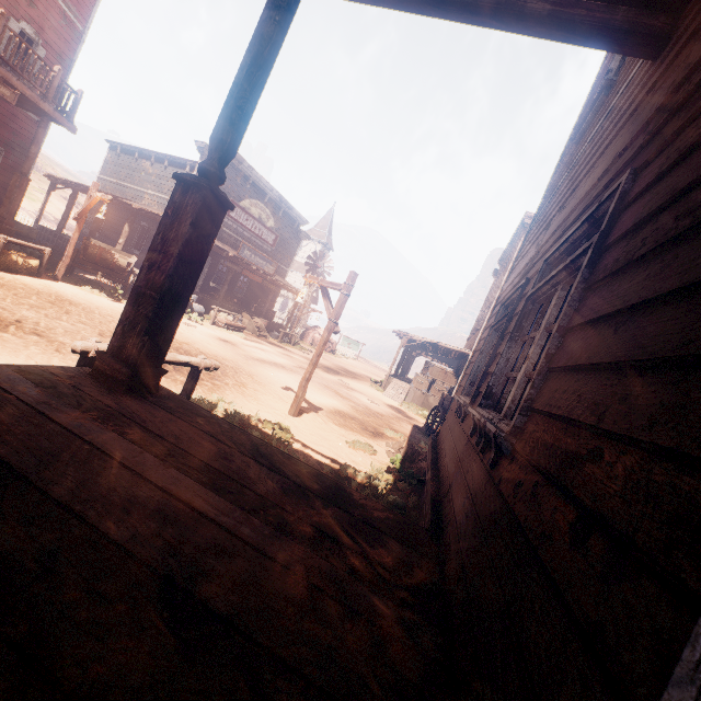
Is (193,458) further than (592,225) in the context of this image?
No

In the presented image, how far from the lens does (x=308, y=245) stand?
2007 inches

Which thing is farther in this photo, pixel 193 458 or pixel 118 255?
pixel 118 255

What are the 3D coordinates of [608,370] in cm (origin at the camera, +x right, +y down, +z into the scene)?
(86, 7, 117)

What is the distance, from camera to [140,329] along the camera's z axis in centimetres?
258

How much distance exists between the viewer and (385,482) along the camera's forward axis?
18.2ft

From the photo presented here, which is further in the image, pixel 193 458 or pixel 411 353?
pixel 411 353

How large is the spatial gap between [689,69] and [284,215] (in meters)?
25.0

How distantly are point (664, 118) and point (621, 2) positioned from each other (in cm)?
146

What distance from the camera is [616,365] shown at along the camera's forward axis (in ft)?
3.64

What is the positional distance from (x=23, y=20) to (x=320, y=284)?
1460 cm

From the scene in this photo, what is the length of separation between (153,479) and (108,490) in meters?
0.22

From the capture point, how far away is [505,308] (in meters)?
4.96

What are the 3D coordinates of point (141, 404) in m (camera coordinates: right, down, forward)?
(-1.49, 0.39, 2.50)

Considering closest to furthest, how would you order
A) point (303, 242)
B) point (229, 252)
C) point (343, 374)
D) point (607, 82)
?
point (607, 82) → point (229, 252) → point (343, 374) → point (303, 242)

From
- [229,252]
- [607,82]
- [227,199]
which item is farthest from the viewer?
[229,252]

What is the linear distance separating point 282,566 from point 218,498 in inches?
19.9

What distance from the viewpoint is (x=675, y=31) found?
2223 mm

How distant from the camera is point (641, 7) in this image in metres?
2.34

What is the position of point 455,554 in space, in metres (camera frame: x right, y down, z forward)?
(0.59, 1.15, 1.97)

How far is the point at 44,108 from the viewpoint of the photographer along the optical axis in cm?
1030

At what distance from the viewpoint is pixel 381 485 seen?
562 cm

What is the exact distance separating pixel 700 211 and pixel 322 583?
1861mm
